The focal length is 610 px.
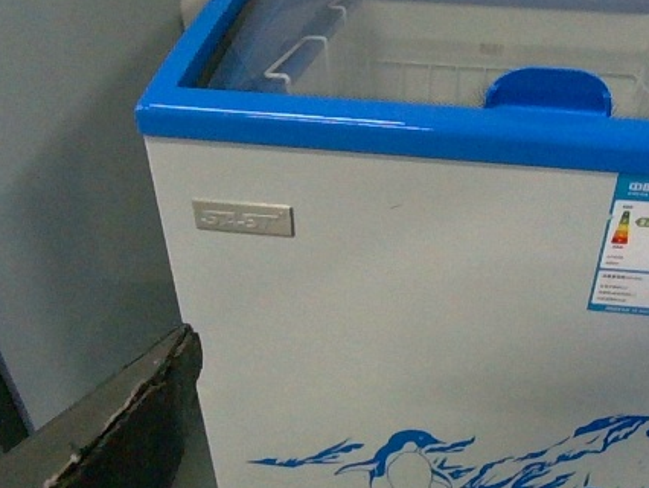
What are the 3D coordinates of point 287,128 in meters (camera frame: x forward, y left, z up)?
(0.383, 0.023, 0.072)

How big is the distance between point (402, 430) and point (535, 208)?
0.764 feet

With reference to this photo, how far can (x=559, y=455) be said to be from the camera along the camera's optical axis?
0.48 meters

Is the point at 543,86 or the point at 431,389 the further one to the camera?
the point at 431,389

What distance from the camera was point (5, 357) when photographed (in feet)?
2.13

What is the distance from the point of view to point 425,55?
2.614 feet

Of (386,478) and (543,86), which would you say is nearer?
(543,86)

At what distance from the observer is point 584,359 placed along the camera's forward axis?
0.42m

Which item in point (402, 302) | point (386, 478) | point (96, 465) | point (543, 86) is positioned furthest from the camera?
point (386, 478)

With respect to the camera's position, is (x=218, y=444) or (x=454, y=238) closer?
(x=454, y=238)

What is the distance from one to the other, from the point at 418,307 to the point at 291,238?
0.334 ft

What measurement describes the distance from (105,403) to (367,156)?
0.31m

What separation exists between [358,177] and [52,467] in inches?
12.96

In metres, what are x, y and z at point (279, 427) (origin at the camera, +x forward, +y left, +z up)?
(0.538, 0.038, -0.159)

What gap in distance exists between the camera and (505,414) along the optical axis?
469mm

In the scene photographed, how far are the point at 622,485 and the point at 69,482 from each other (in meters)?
0.53

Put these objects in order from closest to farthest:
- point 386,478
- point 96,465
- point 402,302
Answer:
point 96,465 < point 402,302 < point 386,478

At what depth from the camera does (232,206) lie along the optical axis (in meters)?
0.43

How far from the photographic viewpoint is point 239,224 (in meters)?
0.43

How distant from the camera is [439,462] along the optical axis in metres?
0.52

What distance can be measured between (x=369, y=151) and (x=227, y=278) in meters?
0.15

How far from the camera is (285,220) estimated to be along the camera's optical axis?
0.42 m

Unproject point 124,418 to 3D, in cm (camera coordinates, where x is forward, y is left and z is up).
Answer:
(7.9, 2.5, -2.2)
